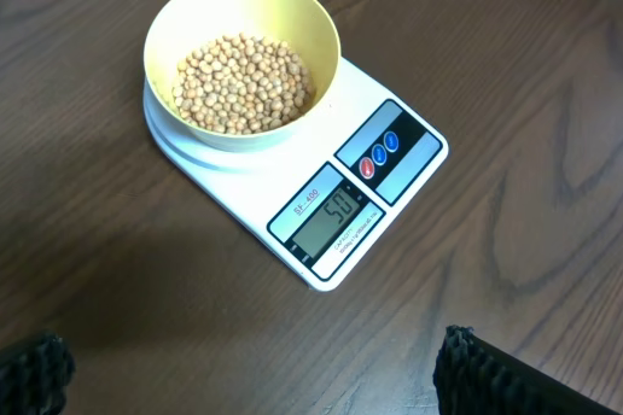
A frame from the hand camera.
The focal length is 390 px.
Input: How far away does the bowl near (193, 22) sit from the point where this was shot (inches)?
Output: 10.4 inches
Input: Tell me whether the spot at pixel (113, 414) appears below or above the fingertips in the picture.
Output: Below
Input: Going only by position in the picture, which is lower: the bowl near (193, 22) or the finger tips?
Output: The finger tips
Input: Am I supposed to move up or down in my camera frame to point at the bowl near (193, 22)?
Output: Up
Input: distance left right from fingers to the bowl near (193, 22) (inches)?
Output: 1.7 inches to the left
